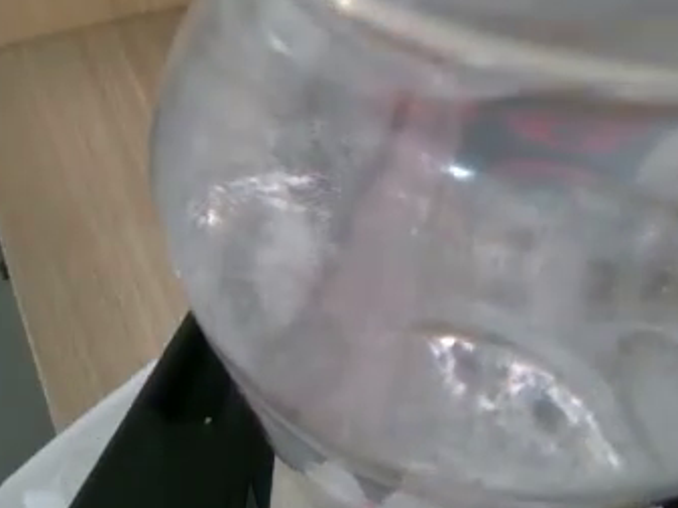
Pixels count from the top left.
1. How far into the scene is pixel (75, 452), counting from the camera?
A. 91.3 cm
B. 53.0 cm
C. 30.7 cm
C
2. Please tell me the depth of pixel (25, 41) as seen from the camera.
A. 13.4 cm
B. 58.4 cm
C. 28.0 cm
B
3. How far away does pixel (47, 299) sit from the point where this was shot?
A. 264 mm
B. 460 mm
B
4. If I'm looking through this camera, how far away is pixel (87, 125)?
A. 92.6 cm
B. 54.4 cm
B
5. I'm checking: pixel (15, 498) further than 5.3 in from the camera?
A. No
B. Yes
B
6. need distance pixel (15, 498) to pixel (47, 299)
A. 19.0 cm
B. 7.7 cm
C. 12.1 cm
A
